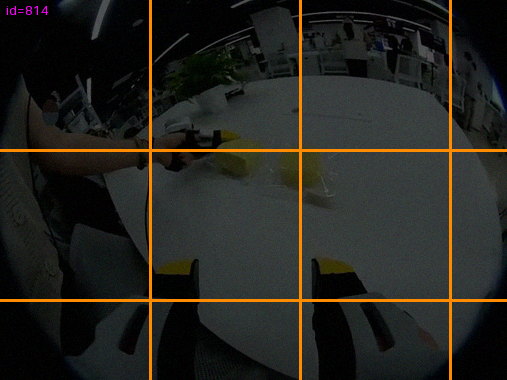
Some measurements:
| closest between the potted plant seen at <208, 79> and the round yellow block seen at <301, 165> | round yellow block |
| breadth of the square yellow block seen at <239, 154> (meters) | 0.11 |
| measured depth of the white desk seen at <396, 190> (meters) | 0.22 |
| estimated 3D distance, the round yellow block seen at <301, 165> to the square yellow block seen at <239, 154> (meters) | 0.13 |
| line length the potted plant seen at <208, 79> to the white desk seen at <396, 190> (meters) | 0.80 |
